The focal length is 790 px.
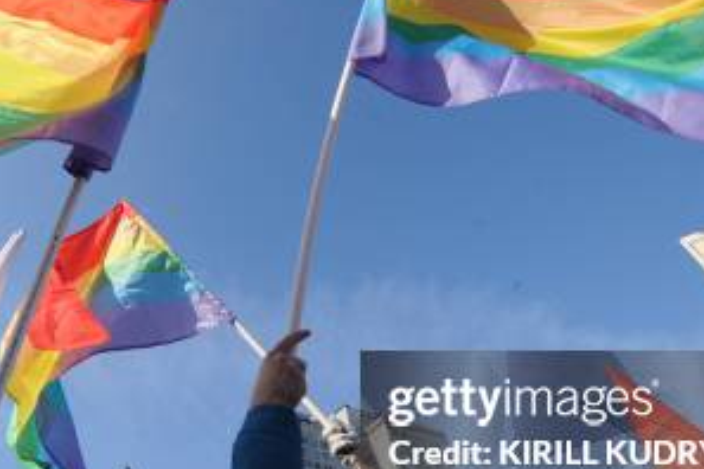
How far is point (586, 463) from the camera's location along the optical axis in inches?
135

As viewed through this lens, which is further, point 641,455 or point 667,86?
point 667,86

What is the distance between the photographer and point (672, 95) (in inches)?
222

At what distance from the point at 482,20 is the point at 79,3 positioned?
2.82 meters

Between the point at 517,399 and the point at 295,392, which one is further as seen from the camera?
the point at 517,399

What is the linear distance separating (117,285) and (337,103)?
338cm

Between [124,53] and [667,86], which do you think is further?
[667,86]

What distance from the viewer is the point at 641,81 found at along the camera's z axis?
572 centimetres

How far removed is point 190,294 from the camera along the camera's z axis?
22.7ft

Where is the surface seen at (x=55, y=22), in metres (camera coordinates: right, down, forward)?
(-1.86, -1.33, 4.74)

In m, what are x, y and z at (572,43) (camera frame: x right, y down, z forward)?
(1.48, -1.31, 5.79)

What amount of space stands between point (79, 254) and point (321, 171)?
4189 mm

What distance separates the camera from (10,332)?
353 cm

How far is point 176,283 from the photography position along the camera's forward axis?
6.96m

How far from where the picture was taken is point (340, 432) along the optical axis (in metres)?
3.03

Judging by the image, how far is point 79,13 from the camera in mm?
4812

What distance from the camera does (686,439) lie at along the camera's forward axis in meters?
3.78

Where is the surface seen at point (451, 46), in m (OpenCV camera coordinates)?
(0.68, -1.35, 5.90)

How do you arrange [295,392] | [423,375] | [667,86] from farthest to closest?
[667,86], [423,375], [295,392]

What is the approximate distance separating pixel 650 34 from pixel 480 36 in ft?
3.72

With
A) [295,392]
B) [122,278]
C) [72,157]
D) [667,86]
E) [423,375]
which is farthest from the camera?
[122,278]

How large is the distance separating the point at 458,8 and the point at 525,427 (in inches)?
136

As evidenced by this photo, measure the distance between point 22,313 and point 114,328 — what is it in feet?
10.4
